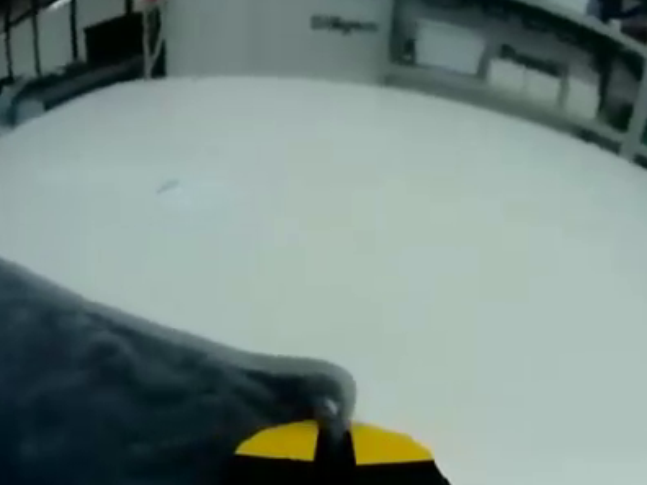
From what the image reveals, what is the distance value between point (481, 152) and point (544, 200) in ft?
0.391

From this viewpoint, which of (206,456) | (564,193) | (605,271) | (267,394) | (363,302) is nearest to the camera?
(206,456)

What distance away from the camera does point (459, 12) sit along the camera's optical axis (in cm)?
180.2

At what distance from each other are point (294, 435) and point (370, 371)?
5.9 cm

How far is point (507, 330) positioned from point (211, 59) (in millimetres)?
2710

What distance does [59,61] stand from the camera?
118.02 inches

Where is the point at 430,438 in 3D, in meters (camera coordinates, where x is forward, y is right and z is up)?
(0.115, 0.042, -0.076)

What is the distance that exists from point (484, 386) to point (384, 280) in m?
0.081

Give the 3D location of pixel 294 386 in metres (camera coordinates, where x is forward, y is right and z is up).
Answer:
(0.124, -0.011, -0.055)

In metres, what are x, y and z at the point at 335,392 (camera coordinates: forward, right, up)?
(0.123, 0.005, -0.057)

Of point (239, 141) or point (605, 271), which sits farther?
point (239, 141)

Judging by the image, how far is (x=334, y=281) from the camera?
0.187m

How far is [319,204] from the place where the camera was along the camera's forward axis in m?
0.256

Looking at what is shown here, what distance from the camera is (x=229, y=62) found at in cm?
228.2

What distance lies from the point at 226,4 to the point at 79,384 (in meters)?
2.684

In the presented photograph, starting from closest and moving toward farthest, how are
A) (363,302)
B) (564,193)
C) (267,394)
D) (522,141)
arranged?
(267,394) < (363,302) < (564,193) < (522,141)

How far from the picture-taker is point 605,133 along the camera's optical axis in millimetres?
1448

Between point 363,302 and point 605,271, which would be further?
point 605,271

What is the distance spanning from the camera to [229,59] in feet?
7.443

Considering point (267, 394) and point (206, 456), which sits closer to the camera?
point (206, 456)

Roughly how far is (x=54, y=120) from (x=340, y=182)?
0.687m

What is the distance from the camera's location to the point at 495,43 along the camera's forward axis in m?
1.848

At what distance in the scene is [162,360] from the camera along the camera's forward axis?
0.428 ft
